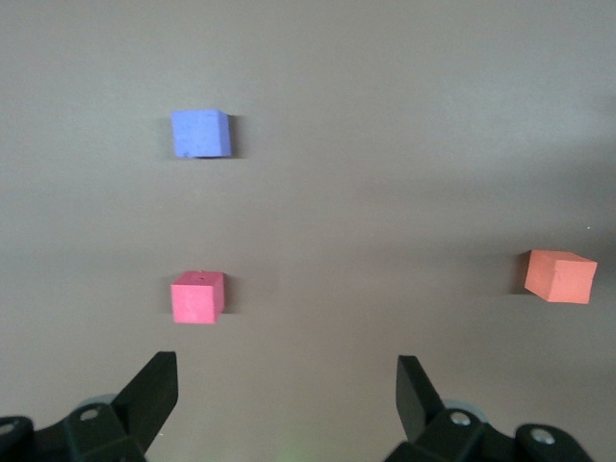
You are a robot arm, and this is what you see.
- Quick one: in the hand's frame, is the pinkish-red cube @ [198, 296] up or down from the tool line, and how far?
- It's 58 mm down in the gripper's frame.
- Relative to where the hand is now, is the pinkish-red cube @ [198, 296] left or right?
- That's left.
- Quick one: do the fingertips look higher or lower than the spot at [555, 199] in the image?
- In the image, the fingertips appear lower than the spot at [555, 199].
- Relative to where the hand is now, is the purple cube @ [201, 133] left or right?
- That's left.
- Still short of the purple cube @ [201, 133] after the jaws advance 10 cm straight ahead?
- yep
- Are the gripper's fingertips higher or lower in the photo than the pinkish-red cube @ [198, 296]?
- In the photo, the gripper's fingertips appear lower than the pinkish-red cube @ [198, 296].
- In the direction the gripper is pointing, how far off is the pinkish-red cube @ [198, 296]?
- The pinkish-red cube @ [198, 296] is 364 mm ahead.
